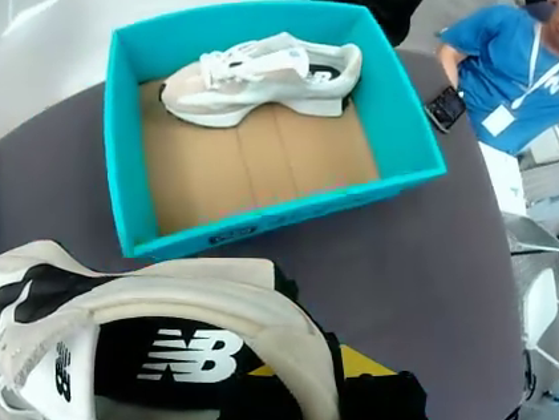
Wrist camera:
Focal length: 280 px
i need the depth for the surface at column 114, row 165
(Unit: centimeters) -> around 23.5 cm
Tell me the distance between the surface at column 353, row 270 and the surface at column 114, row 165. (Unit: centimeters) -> around 34.6 cm
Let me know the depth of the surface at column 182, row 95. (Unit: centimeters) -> around 33.9 cm
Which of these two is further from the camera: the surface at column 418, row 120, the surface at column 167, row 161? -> the surface at column 167, row 161
